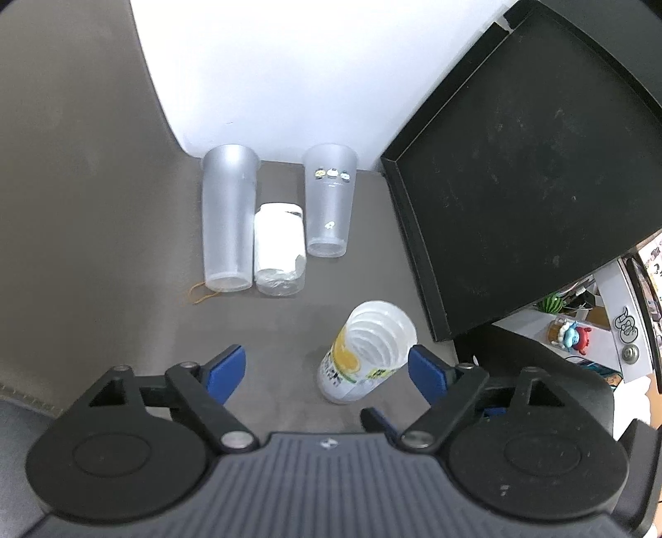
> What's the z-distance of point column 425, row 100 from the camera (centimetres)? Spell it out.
forty-two centimetres
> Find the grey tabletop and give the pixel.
column 103, row 248
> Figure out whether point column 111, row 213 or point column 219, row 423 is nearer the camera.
point column 219, row 423
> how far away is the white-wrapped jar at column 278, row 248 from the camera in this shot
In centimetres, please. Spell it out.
thirty-four centimetres
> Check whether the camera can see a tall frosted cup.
yes
